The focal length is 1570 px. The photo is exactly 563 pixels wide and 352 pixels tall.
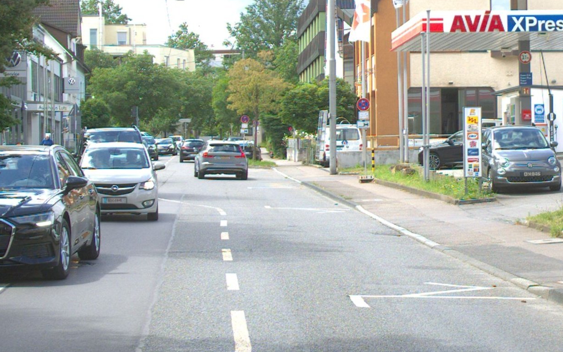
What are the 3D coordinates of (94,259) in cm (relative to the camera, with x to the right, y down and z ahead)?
(-231, 102, 1953)

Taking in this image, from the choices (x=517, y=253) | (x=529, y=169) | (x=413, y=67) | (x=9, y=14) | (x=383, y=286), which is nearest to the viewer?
(x=383, y=286)

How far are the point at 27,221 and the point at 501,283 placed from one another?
5.19 meters

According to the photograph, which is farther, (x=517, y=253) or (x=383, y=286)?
(x=517, y=253)

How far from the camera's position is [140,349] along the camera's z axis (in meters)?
11.3

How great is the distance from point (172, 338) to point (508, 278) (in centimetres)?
684

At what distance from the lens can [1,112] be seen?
5415 cm

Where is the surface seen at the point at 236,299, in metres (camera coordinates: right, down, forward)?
(-0.43, 1.17, 15.03)

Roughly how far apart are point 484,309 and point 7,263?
17.0ft

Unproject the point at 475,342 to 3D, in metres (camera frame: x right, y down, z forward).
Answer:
(1.50, 1.27, 12.11)

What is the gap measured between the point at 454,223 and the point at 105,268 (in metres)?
11.2

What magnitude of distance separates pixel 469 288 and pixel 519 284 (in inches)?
31.7

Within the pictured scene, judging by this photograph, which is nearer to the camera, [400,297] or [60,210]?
[400,297]

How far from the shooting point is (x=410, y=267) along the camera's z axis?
1944cm

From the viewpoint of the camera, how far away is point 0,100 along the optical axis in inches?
2155

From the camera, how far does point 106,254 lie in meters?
20.4

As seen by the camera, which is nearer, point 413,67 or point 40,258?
point 40,258

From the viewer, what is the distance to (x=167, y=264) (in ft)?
62.3

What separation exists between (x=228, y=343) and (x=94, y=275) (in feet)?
19.6

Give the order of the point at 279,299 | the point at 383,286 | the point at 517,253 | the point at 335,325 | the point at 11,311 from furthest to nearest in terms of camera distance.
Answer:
the point at 517,253 > the point at 383,286 > the point at 279,299 > the point at 11,311 > the point at 335,325

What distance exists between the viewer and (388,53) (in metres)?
73.9

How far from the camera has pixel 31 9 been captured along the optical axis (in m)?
54.6

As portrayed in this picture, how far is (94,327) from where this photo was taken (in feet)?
41.4
